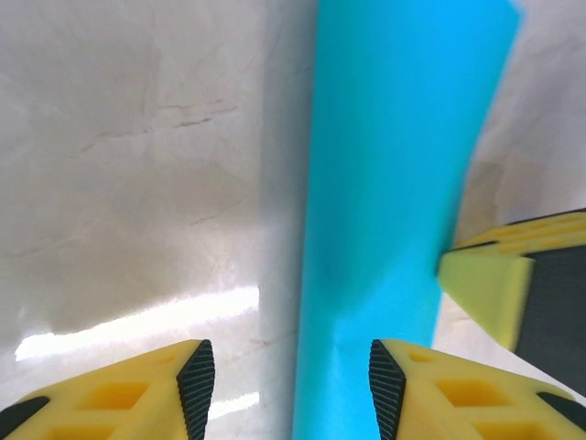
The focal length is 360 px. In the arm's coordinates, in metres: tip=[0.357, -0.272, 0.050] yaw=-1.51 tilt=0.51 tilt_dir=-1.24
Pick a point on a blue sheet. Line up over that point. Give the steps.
Blue sheet: at (407, 69)
Where the gripper would land: (244, 301)
Gap right in the picture ≈ 0.056 m
Gap up in the picture ≈ 0.073 m
Picture right, in the arm's axes = (cos(yaw), sin(yaw)) = (cos(-1.51), sin(-1.51)) = (0.061, -0.998)
Picture up, in the arm's axes = (-sin(yaw), cos(yaw)) = (0.998, 0.061)
Move = gap right × picture right + gap up × picture up = 0.056 × (0.061, -0.998) + 0.073 × (0.998, 0.061) = (0.076, -0.051) m
New position = tip + move = (0.357, -0.272) + (0.076, -0.051) = (0.433, -0.323) m
Distance to move = √(0.076² + (-0.051)²) = 0.092 m
Lined up already (within 0.02 m)? 0.092 ≥ 0.02, so no
